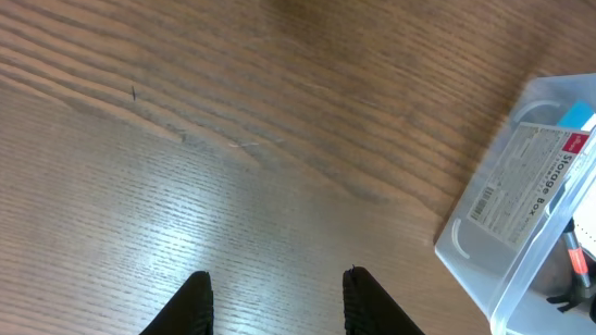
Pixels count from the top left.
Estimate how far from the lens pixel (409, 230) is.
Answer: 29.6cm
Pixel (459, 197) is how far from pixel (484, 64)?
Answer: 10.8cm
Judging from the image, how far is pixel (26, 128) from pixel (359, 127)?
Answer: 23.6cm
Tell me how far it is between pixel (409, 230) and pixel (218, 8).
Answer: 22.6cm
Is pixel (359, 127) nearer than 11cm to the camera or not?
Answer: no
What's the distance from my viewpoint to pixel (26, 128)?
Answer: 23.9cm
For this image, determine the depth of pixel (556, 83).
Answer: 26.4cm
What's the camera's distance to pixel (459, 197)?
Answer: 29.6cm
